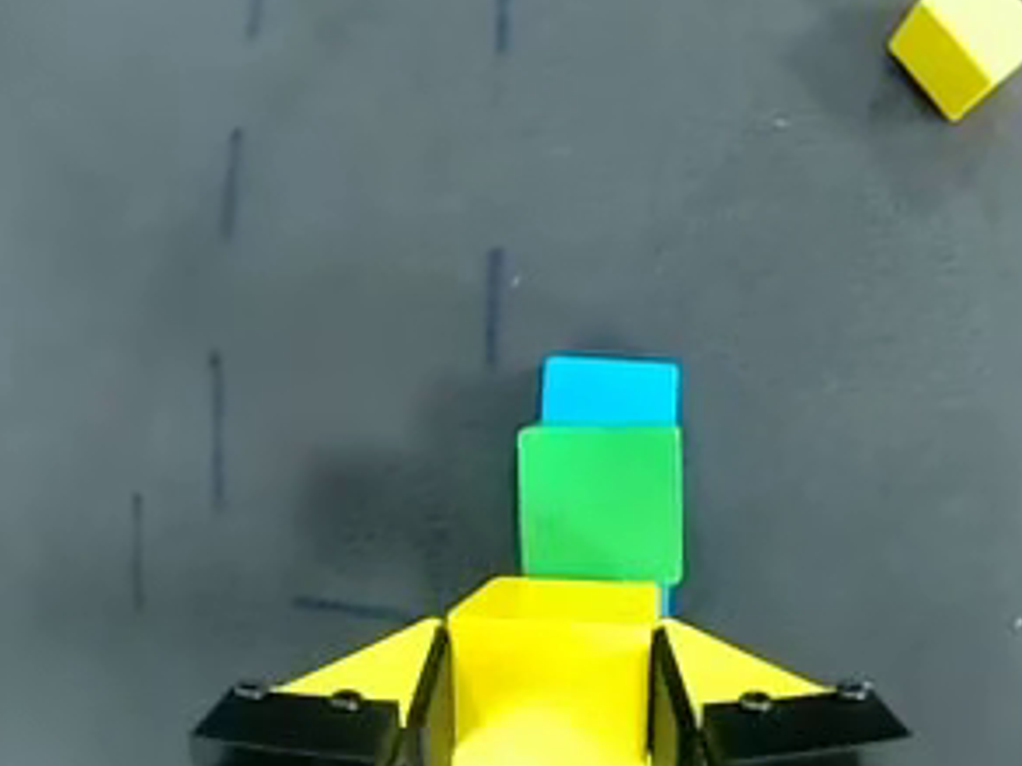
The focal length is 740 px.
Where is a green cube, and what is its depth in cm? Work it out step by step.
Pixel: (600, 508)
Edges: (519, 505), (680, 505)
Apparent size = 680 - 519 = 161 px
Physical size ≈ 2.9 cm
Depth = focal length * physical size / apparent size = 740 * 2.9 / 161 = 13.3 cm
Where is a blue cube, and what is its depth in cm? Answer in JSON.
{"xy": [607, 393], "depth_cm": 16.2}
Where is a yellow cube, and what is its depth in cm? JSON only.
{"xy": [558, 697], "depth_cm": 9.7}
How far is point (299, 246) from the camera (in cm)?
20.3
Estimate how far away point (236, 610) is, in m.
0.199
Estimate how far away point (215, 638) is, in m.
0.199
